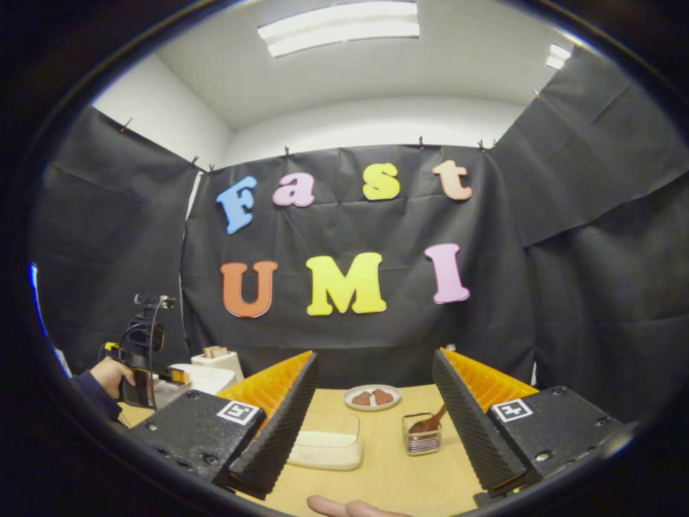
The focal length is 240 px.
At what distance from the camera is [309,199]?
111.0 cm

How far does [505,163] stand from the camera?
36.25 inches

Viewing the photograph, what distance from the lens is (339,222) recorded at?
1070 millimetres

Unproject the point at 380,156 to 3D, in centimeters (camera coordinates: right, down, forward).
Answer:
(17.8, -62.5, 112.7)

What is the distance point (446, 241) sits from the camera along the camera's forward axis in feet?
3.16

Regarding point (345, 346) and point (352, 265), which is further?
point (352, 265)

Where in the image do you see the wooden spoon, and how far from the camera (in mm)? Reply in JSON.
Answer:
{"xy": [431, 421], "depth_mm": 328}

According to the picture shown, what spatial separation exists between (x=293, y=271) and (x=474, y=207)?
0.93 m

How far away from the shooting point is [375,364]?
86.2 cm

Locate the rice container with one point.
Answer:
[329, 441]

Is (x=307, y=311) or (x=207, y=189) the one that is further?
(x=207, y=189)

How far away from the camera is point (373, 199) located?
107.1 cm

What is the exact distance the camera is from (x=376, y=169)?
1.11m

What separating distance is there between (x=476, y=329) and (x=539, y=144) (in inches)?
39.83

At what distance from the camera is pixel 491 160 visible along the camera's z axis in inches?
39.57

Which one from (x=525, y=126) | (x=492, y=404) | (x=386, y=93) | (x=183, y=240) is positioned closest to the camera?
(x=492, y=404)

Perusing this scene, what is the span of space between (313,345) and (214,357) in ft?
1.41

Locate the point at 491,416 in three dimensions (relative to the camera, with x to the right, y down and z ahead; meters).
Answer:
(0.058, 0.075, 0.058)

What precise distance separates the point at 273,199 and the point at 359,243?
519 millimetres
